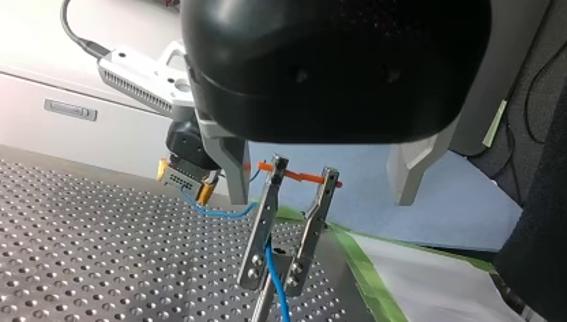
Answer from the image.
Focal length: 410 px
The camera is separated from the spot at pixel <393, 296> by 47.8 cm.
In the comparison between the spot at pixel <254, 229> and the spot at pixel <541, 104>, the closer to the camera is the spot at pixel <254, 229>.
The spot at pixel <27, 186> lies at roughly 48.2 cm from the camera.
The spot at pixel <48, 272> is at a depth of 33.5 cm.
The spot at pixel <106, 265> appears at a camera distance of 36.8 cm.
